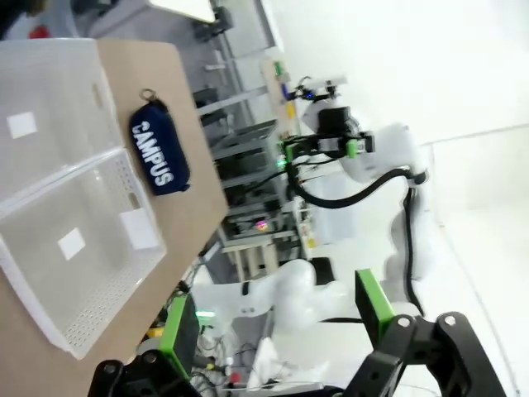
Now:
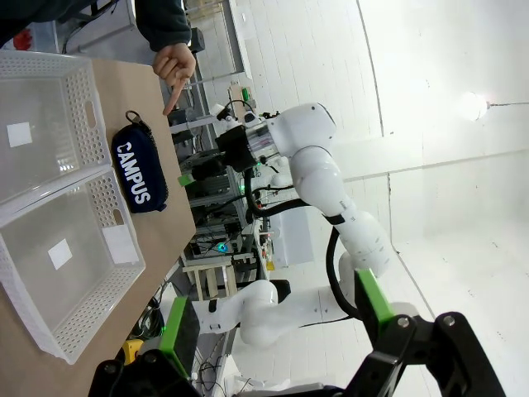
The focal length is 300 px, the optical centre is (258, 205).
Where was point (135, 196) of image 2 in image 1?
[156, 178]
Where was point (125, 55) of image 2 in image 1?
[150, 38]
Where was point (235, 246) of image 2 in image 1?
[276, 224]
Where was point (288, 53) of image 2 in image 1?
[319, 24]
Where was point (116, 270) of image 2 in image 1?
[134, 256]
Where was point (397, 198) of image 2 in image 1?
[440, 170]
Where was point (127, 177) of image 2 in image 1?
[145, 158]
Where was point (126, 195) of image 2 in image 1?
[147, 177]
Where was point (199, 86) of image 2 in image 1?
[231, 64]
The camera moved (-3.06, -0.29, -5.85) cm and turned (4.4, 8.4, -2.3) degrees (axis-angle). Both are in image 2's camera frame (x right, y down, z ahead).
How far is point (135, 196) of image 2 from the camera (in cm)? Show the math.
Same point in image 1: (156, 178)
Lens distortion: too large to triangulate
Estimated depth ≈ 64.8 cm
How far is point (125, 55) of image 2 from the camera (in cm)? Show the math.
Same point in image 1: (150, 38)
Lens distortion: too large to triangulate
Estimated depth ≈ 213.1 cm
